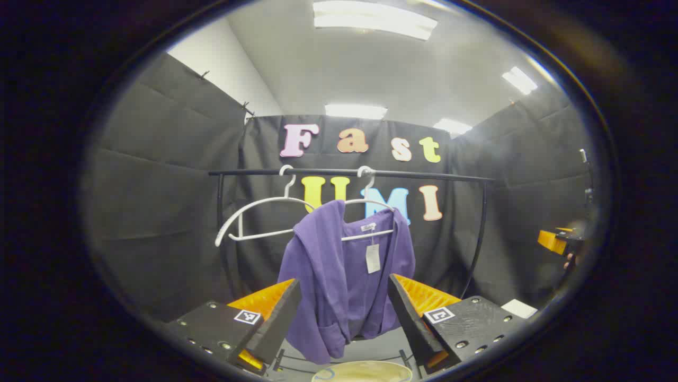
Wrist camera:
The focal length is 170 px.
**How much distance separates the camera from the black rail seen at 349,172?**
approx. 465 millimeters

**The spot at 348,265 or the purple garment seen at 344,275: which one is farther away from the camera?**
the spot at 348,265

**camera to the spot at 429,209 distance pls**
approx. 1172 millimeters

